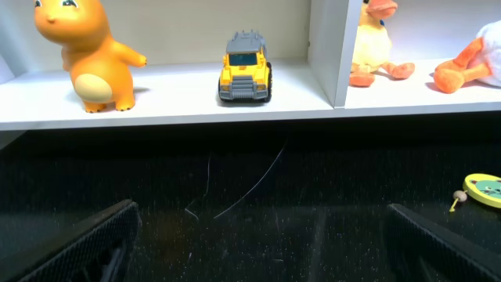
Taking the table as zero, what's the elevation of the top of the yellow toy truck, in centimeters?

about 16.7 cm

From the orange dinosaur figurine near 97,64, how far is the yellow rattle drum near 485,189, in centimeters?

about 46.7 cm

